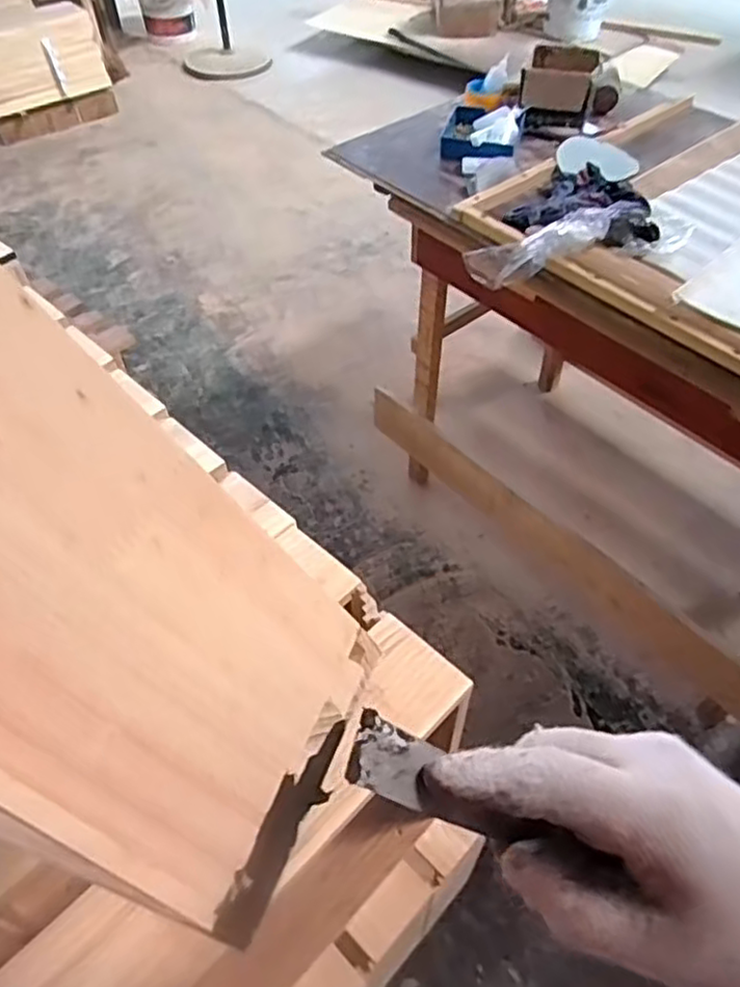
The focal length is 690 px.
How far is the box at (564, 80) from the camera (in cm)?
135.9
